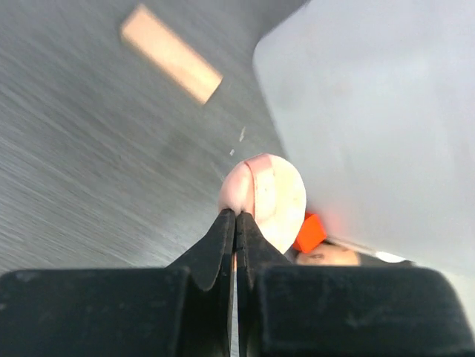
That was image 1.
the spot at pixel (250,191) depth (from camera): 0.143 meters
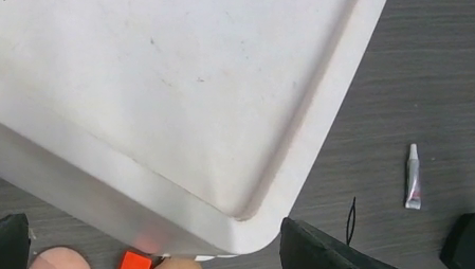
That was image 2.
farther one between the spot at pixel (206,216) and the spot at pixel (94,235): The spot at pixel (94,235)
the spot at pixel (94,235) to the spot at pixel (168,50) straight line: 0.250 meters
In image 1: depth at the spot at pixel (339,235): 0.264 meters
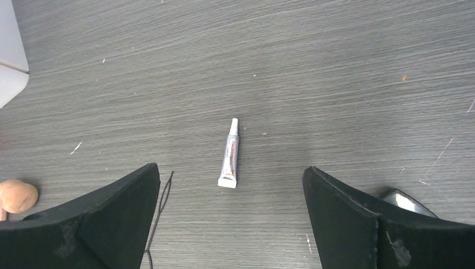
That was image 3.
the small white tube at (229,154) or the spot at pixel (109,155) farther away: The spot at pixel (109,155)
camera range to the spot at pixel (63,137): 0.350 meters
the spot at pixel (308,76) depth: 0.259 meters
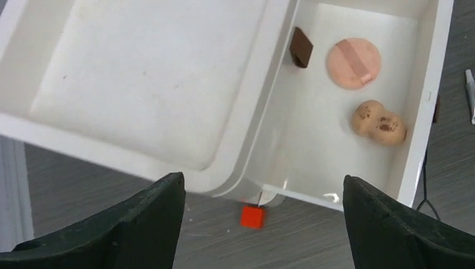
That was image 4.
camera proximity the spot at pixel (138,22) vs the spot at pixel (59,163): The spot at pixel (138,22)
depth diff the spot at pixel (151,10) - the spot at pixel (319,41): -0.117 meters
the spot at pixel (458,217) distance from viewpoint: 0.396 meters
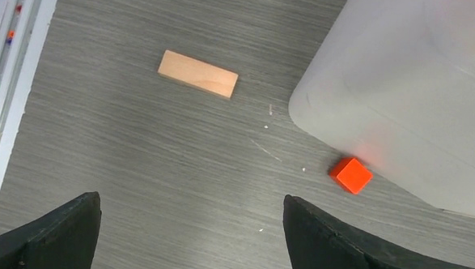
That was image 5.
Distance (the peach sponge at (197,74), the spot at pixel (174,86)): 0.029 meters
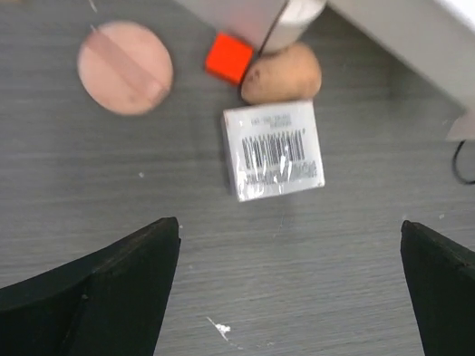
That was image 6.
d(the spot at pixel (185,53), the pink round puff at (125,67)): 0.042 meters
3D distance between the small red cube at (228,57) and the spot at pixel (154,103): 0.059 meters
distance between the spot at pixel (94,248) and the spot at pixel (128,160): 0.065 meters
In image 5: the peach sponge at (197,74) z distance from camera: 0.339 meters
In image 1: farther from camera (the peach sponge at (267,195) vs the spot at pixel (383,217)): The spot at pixel (383,217)
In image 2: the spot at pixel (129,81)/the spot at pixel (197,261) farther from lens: The spot at pixel (197,261)
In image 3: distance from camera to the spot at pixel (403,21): 0.239 meters
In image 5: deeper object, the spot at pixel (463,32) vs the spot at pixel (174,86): The spot at pixel (174,86)
